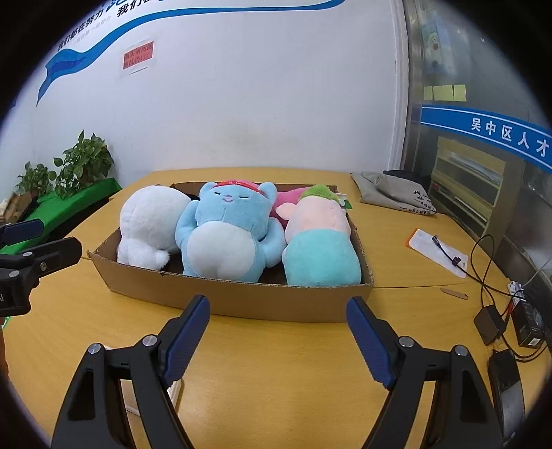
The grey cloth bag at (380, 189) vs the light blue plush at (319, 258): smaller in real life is the light blue plush.
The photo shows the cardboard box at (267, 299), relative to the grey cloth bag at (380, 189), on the left.
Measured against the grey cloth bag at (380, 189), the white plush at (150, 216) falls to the left in the image.
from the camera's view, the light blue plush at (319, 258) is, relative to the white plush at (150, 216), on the right.
